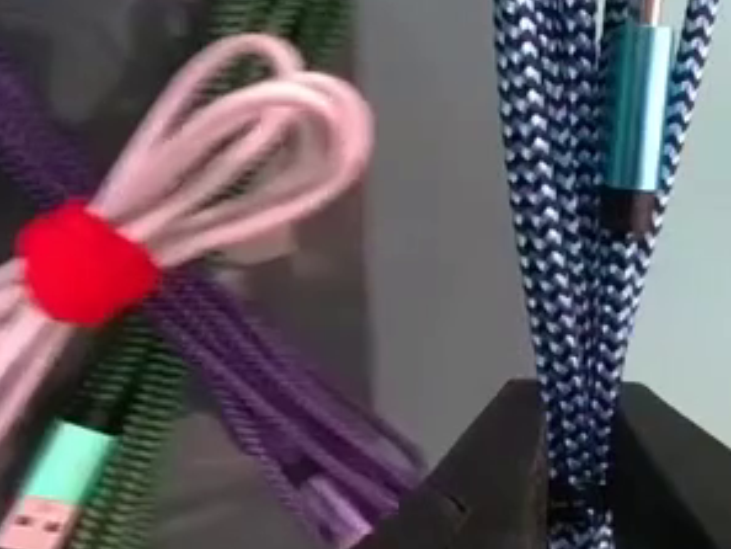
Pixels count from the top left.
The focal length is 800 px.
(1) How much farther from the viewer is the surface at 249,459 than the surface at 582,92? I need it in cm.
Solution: 13.8 cm
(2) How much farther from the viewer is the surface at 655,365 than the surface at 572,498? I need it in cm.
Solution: 19.7 cm
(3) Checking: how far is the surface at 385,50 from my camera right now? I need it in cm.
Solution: 25.1 cm
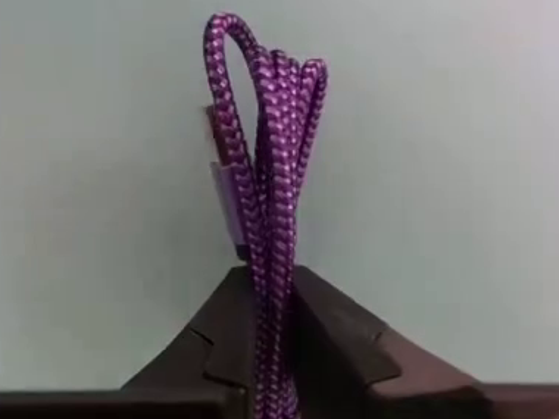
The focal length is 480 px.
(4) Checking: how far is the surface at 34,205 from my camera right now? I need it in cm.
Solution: 13.9 cm
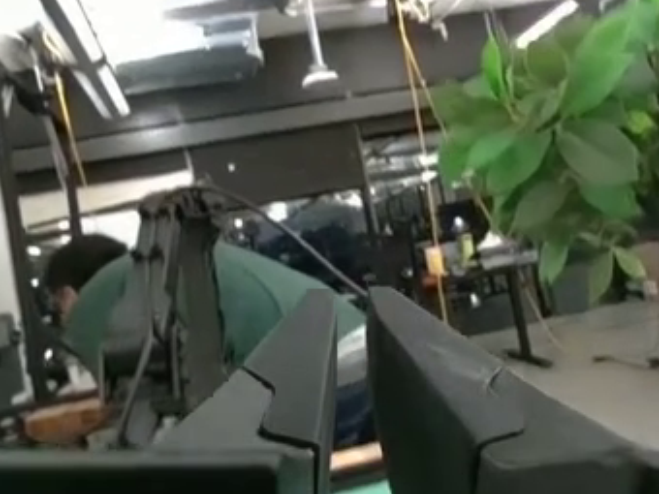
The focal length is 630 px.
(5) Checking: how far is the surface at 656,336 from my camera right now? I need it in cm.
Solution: 435.5 cm
